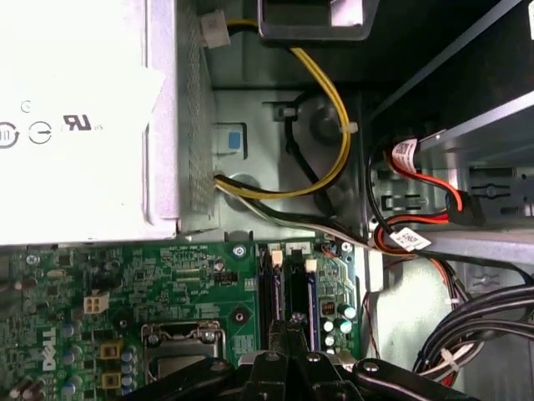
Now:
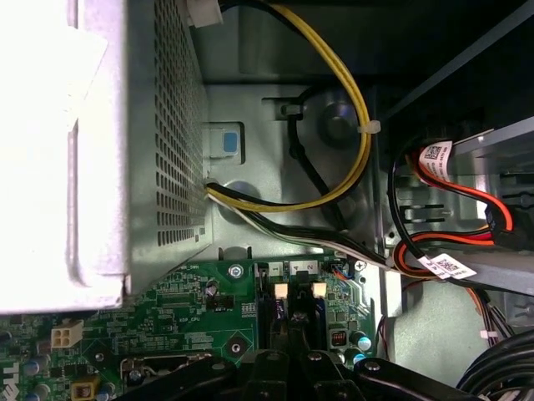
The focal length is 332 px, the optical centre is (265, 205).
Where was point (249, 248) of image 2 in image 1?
[251, 232]
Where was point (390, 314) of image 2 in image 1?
[372, 289]
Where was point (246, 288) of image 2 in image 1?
[248, 266]
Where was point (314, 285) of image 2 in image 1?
[307, 261]
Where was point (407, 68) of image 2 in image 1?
[386, 76]
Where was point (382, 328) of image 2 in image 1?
[366, 302]
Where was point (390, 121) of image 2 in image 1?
[373, 122]
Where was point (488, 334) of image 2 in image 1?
[451, 301]
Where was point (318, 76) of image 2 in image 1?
[310, 83]
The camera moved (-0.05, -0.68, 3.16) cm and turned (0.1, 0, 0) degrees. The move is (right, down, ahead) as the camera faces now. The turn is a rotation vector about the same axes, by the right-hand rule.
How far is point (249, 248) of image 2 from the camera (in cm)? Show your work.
Match in image 1: (251, 232)
Lens distortion: small
With the camera's turn undone = (251, 232) rotated by (-0.1, 0, 0) degrees = (251, 233)
Parallax in y = 233 − 248 = -15 px
Pixels from centre = 233 − 205 = 28 px
Depth = (focal length × move down − pixels from centre × move ahead) / parallax = (332 × (-0.68) − 28 × 3.16) / (-15) = (-225.76 − 88.48) / (-15) = -314.24 / (-15) = 20.9 cm
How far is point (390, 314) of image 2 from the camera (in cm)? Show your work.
Match in image 1: (372, 289)
Lens distortion: small
With the camera's turn undone = (372, 289) rotated by (-0.1, 0, 0) degrees = (372, 290)
Parallax in y = 290 − 314 = -24 px
Pixels from centre = 290 − 205 = 85 px
Depth = (focal length × move down − pixels from centre × move ahead) / parallax = (332 × (-0.68) − 85 × 3.16) / (-24) = (-225.76 − 268.6) / (-24) = -494.36 / (-24) = 20.6 cm
